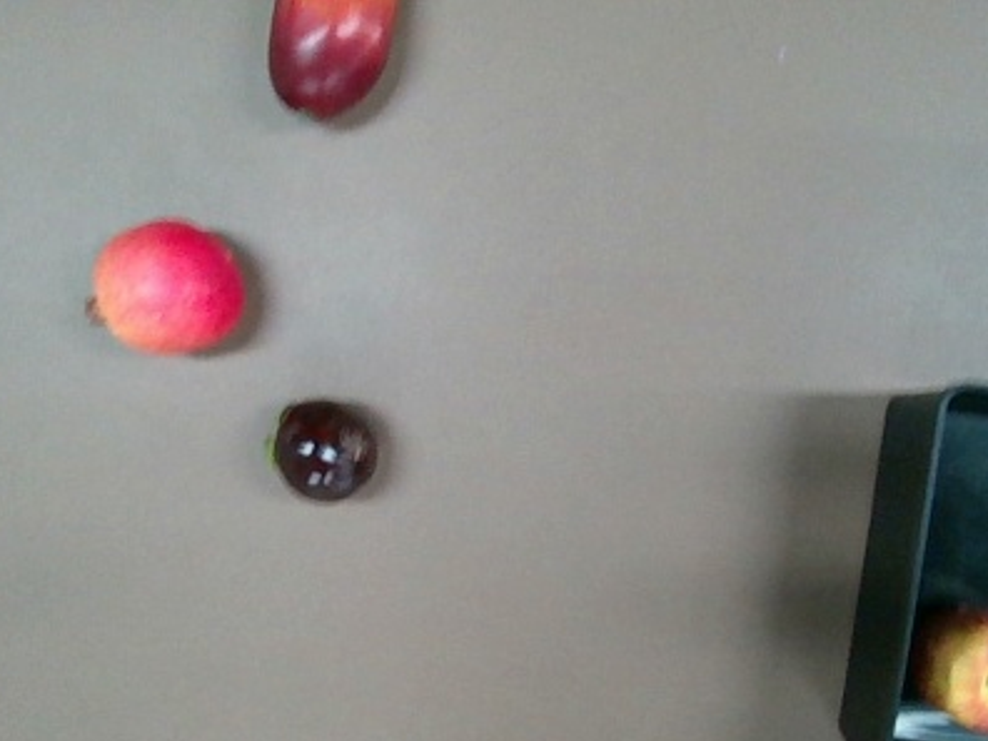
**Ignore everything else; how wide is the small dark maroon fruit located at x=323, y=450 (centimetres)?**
About 5.9 centimetres

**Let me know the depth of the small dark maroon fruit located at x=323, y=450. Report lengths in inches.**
About 21.5 inches

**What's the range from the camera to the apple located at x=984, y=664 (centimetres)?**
About 54.5 centimetres

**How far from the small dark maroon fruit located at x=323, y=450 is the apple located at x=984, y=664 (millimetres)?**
About 393 millimetres

